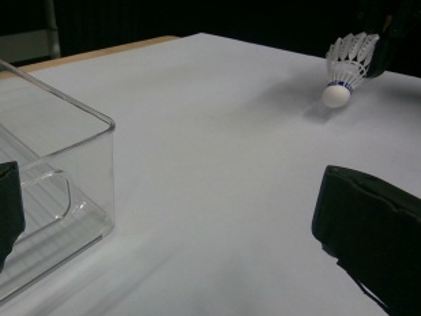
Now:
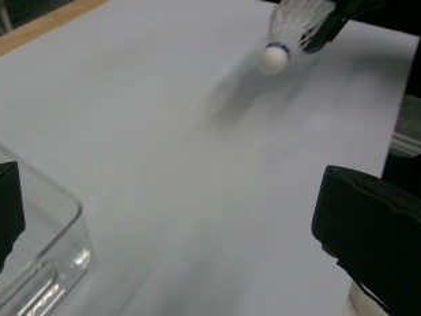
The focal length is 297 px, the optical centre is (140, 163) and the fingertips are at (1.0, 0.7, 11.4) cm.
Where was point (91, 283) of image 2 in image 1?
[105, 251]
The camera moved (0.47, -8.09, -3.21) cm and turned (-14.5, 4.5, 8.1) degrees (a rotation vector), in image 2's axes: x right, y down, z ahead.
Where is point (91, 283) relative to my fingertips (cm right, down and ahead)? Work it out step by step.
In image 1: (105, 251)
Lens distortion: small
Corrected for the turn = (105, 251) rotated by (14.5, -4.5, -8.1) degrees = (90, 180)
Shift in y = 180 - 283 = -103 px
Pixels from centre = 180 - 163 = 17 px
Depth = (focal length * move down - pixels from centre * move ahead) / shift = (297 * (-8.09) - 17 * (-3.21)) / (-103) = (-2402.73 - (-54.57)) / (-103) = -2348.16 / (-103) = 22.8 cm
Right of the camera = (x - centre x) * depth / focal length = (91 - 140) * 22.8 / 297 = -3.8 cm
Down from the camera = (y - centre y) * depth / focal length = (283 - 163) * 22.8 / 297 = 9.2 cm
From the fingertips = (right, down, depth) - fingertips = (-3.8, 9.2, 22.8) - (1.0, 0.7, 11.4) = (-4.8, 8.5, 11.4) cm
Would closing now pinch that exact spot? no
